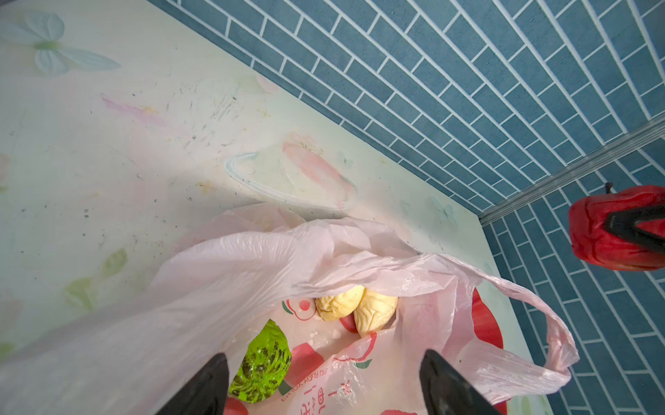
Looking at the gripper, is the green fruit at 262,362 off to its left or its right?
left
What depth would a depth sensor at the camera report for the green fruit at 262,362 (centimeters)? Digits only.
20.7
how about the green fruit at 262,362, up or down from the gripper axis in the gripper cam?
down
